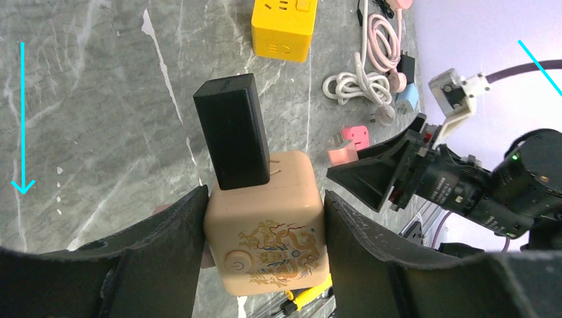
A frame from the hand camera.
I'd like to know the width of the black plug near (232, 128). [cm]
About 2.7 centimeters
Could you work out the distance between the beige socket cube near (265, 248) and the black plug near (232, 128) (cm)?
About 5.7 centimeters
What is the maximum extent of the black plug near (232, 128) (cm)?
About 5.2 centimeters
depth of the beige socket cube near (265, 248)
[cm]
About 13.2 centimeters
